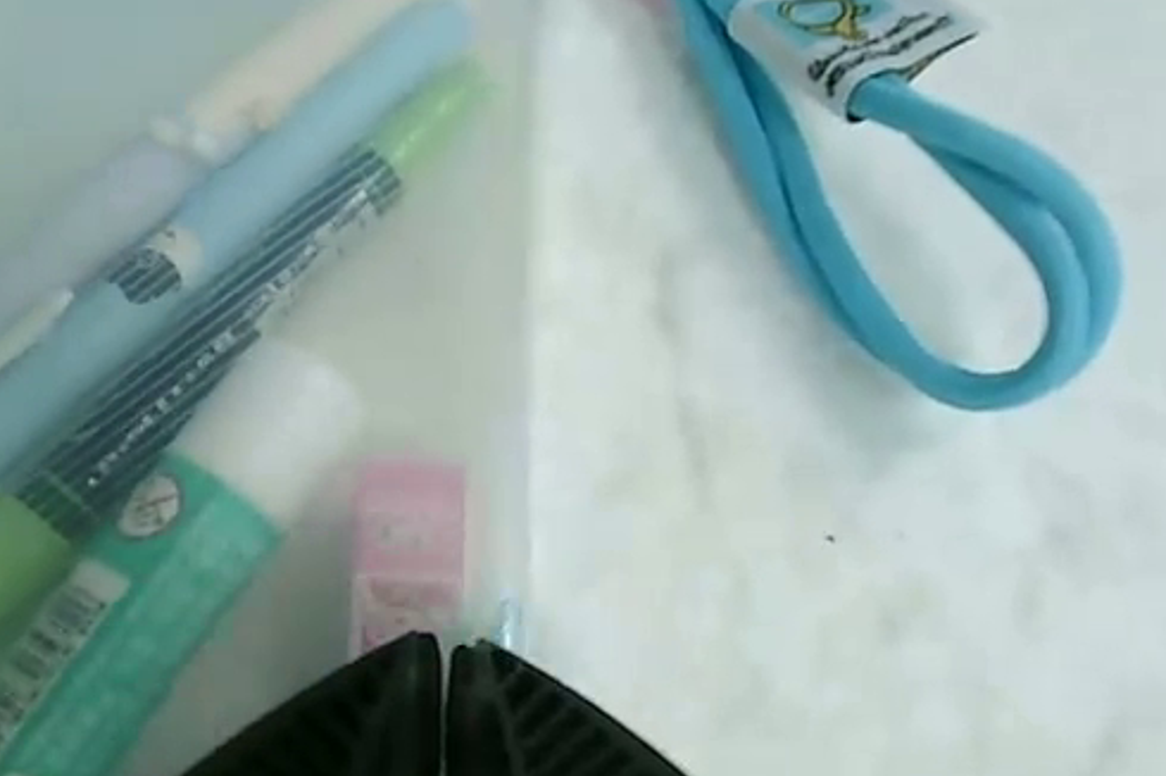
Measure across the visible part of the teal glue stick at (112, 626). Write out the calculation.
Real size ≈ 2.0 cm
Opposite edges: (61, 586), (174, 676)
Size in pixels = √((174 - 61)² + (676 - 586)²) = 144 px
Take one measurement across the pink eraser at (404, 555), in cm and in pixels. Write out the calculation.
Real size ≈ 1.7 cm
Opposite edges: (353, 554), (464, 558)
Size in pixels = √((464 - 353)² + (558 - 554)²) = 111 px
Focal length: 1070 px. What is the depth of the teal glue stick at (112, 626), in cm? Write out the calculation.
Distance = focal length · real size / size in pixels = 1070 · 2.0 / 144 = 14.9 cm
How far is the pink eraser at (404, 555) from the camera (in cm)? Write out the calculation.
Distance = focal length · real size / size in pixels = 1070 · 1.7 / 111 = 16.4 cm
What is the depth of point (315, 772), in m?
0.109
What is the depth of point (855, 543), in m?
0.175
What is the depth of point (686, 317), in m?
0.185
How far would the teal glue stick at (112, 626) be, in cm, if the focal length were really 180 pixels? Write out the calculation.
Distance = focal length · real size / size in pixels = 180 · 2.0 / 144 = 2.5 cm
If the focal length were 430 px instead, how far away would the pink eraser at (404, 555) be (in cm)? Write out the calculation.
Distance = focal length · real size / size in pixels = 430 · 1.7 / 111 = 6.6 cm
